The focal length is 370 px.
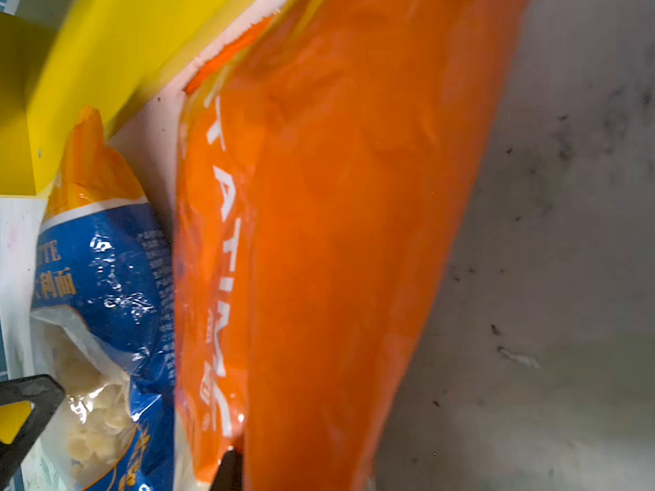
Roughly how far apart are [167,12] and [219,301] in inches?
7.25

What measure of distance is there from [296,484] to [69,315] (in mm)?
199

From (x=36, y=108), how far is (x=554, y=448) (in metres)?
0.482

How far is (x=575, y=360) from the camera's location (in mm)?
120

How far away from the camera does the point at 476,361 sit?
0.442ft

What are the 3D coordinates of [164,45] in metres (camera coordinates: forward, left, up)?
(0.211, 0.098, 0.111)

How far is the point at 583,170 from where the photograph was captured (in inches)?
4.57

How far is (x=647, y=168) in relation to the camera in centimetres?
10.9

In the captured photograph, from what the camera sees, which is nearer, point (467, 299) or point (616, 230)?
point (616, 230)

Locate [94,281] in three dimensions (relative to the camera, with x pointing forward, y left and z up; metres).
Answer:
(0.190, 0.130, -0.019)

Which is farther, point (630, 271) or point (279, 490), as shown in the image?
point (630, 271)

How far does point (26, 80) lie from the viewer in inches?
14.58

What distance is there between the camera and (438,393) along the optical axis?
14.3 centimetres

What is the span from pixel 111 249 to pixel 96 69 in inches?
6.38

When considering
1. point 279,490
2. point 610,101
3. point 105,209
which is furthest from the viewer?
point 105,209

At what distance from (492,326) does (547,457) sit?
0.039 metres

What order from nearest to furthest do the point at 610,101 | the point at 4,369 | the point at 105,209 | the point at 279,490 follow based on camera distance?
the point at 279,490
the point at 610,101
the point at 105,209
the point at 4,369

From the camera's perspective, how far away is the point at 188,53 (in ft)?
0.681

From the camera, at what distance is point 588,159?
0.115 m

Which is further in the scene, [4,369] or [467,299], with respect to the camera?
[4,369]

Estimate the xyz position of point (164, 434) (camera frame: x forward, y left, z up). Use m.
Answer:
(0.194, 0.090, -0.099)

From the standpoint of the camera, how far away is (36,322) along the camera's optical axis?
21.4cm
